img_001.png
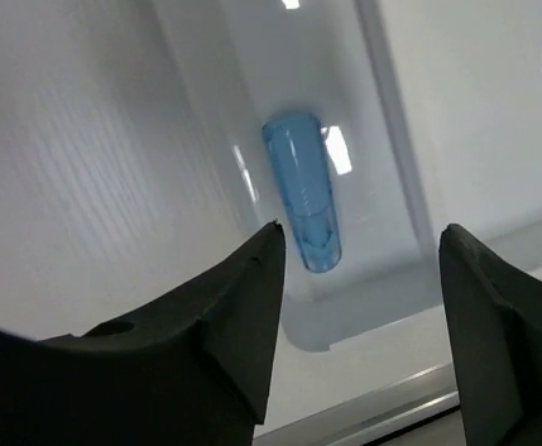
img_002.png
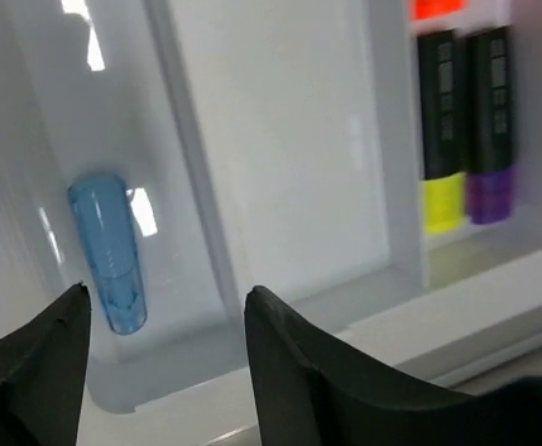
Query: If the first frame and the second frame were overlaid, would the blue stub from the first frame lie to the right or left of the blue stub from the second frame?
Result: Right.
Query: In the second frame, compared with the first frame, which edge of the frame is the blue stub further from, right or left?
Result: Right.
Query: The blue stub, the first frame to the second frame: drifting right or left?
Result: Left.
